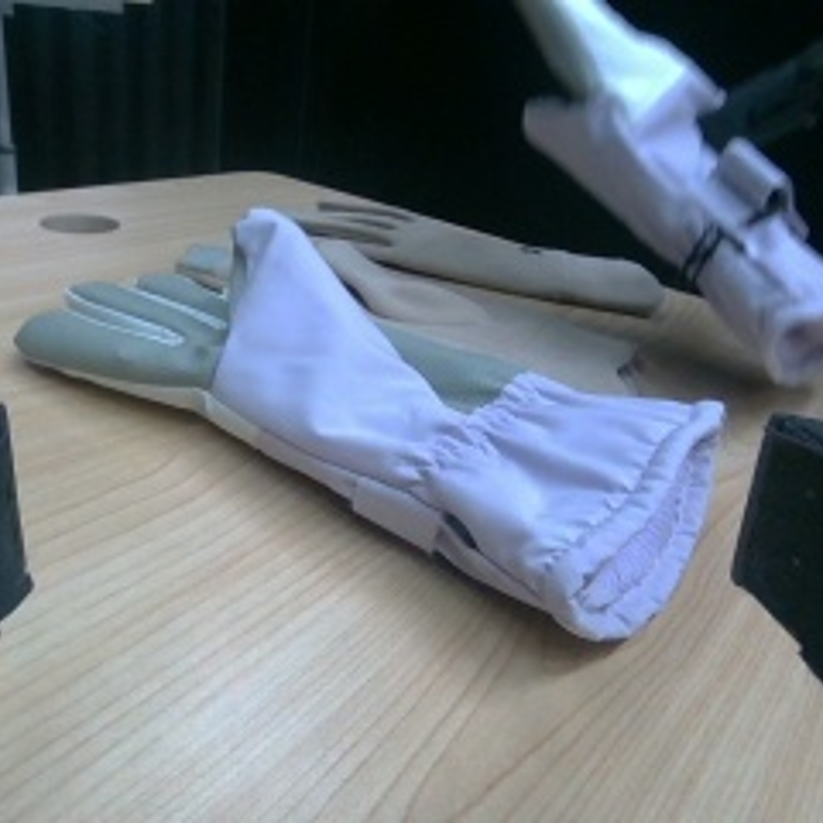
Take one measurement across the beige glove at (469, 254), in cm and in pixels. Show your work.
True span ≈ 23.1 cm
Edge pixels: (297, 216), (661, 298)
Span in pixels = √((661 - 297)² + (298 - 216)²) = 373 px
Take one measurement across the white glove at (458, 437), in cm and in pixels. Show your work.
True span ≈ 22.6 cm
Edge pixels: (103, 285), (695, 539)
Span in pixels = √((695 - 103)² + (539 - 285)²) = 644 px
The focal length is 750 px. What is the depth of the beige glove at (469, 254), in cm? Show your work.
Distance = focal length · true span / span in pixels = 750 · 23.1 / 373 = 46.4 cm
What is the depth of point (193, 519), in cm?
21.7
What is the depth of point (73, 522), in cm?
21.0
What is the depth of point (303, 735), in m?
0.156
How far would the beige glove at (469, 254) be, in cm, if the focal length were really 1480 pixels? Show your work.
Distance = focal length · true span / span in pixels = 1480 · 23.1 / 373 = 91.7 cm
